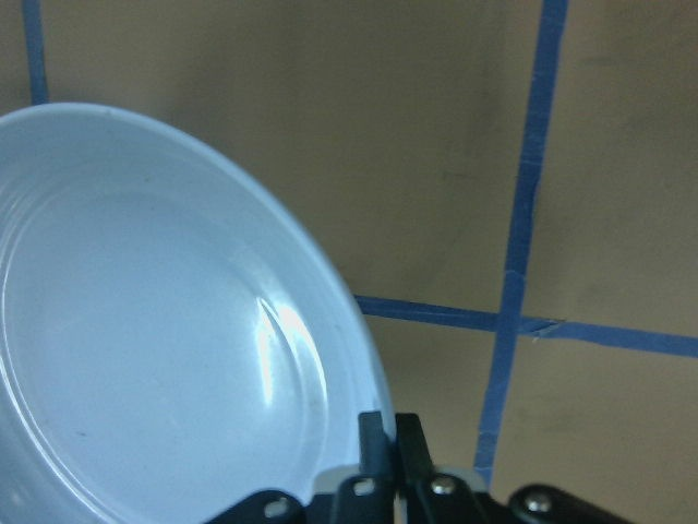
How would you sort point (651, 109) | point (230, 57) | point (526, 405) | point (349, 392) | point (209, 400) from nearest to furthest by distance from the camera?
point (349, 392) → point (209, 400) → point (651, 109) → point (230, 57) → point (526, 405)

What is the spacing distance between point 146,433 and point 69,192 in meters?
0.080

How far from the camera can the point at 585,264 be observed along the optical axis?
9.00 inches

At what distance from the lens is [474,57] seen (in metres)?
0.214

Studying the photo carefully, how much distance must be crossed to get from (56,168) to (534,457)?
24.9 centimetres

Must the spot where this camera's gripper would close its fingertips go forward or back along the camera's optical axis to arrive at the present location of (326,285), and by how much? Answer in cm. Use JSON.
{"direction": "back", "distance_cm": 2.7}

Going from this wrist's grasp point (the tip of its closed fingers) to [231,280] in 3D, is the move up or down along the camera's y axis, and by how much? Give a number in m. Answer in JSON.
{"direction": "up", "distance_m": 0.054}

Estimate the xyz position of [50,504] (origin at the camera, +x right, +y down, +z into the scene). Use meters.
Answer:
(-0.107, 0.086, 0.175)

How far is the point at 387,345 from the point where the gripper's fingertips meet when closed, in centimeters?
10.0

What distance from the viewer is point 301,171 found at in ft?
0.793

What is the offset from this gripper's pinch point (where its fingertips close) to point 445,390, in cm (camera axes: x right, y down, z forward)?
(3.5, 0.8, 10.0)

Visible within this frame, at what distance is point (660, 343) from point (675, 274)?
0.034 meters

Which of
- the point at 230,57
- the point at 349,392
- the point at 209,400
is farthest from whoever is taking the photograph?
the point at 230,57

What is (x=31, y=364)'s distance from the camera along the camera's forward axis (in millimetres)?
170

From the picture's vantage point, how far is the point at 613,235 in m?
0.223

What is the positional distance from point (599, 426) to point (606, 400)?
15 mm

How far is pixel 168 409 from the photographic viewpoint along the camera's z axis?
0.160 meters

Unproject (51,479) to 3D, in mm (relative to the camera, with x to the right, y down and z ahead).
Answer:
(-107, 78, 176)

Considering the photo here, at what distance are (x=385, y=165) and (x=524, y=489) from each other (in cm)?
15.6

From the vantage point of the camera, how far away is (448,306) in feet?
0.809

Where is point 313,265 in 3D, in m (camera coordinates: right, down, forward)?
(-0.011, 0.002, 0.134)

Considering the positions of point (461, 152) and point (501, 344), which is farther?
point (501, 344)

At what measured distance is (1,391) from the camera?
0.173 m

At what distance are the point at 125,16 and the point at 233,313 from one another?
17.4 centimetres

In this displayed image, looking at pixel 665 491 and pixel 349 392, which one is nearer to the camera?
pixel 349 392

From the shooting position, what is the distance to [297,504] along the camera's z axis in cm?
10.7

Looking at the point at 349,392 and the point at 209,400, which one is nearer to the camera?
the point at 349,392
